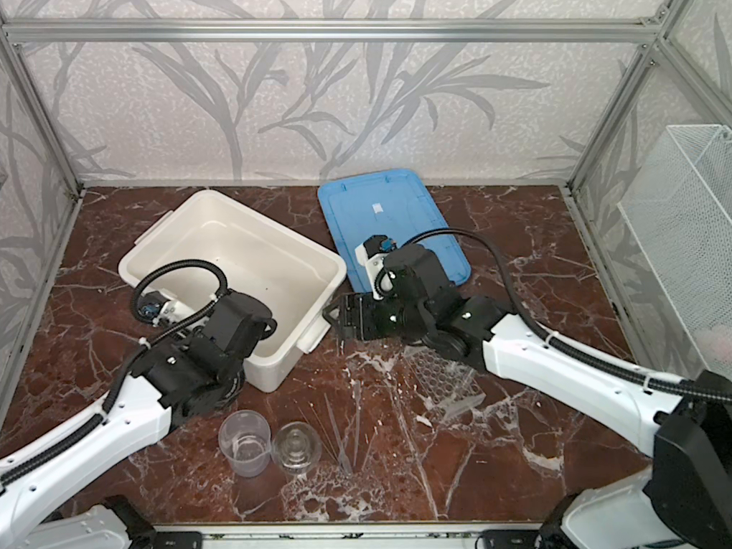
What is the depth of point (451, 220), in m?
1.163
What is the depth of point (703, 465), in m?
0.425
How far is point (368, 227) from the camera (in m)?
1.153
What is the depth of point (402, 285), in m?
0.661
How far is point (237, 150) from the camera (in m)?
1.213
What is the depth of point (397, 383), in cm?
92.7
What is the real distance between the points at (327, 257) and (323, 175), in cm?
41.9
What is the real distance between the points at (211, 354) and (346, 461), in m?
0.368
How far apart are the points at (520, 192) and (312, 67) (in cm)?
57.2
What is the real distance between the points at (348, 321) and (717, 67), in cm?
74.6
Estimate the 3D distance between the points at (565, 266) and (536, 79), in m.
0.390
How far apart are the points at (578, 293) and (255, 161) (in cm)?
74.4
